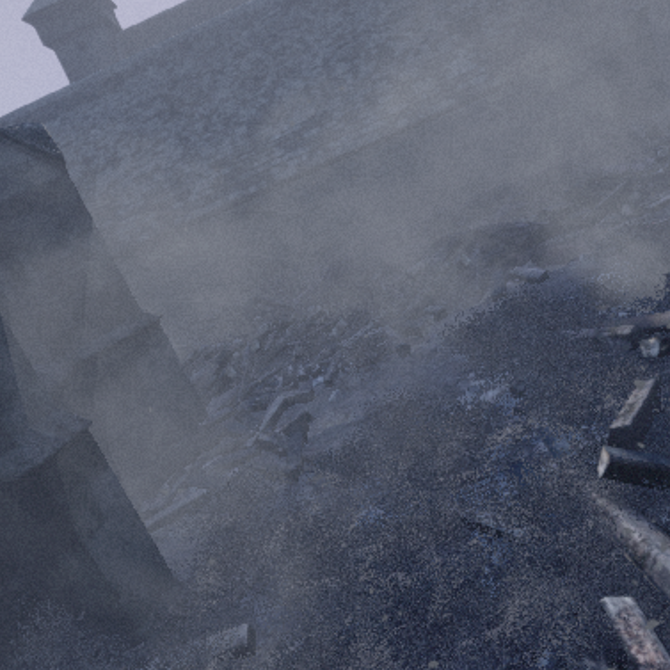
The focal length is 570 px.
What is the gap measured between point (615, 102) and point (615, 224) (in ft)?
28.7

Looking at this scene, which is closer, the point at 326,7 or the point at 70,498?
the point at 70,498

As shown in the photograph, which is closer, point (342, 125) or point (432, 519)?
point (432, 519)

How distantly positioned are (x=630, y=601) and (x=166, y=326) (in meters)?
16.0

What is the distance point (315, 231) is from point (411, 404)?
1077 centimetres

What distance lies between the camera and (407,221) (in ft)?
57.8

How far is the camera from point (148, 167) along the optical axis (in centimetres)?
1816

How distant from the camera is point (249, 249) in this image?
17.4 meters

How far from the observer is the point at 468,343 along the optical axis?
337 inches

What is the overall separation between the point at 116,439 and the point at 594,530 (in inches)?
246

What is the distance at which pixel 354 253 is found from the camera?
1527 centimetres

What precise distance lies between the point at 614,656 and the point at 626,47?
57.5 feet

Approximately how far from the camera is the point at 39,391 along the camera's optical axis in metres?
5.00

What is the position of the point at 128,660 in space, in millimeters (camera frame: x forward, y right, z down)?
(5239, -1845, 2869)

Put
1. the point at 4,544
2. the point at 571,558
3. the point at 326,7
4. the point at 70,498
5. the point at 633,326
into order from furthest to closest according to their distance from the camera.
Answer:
the point at 326,7 → the point at 633,326 → the point at 4,544 → the point at 70,498 → the point at 571,558

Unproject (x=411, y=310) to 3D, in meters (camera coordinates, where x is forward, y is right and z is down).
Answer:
(10.19, 1.35, -0.48)

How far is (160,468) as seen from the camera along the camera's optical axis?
8.46m

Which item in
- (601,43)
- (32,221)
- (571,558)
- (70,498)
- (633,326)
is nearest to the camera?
(571,558)

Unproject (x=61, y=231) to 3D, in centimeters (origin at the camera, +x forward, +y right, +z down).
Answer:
(755, -374, -143)

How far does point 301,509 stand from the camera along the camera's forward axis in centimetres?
639

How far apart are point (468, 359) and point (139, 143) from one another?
50.2 feet

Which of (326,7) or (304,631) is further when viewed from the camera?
(326,7)

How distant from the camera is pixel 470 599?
177 inches
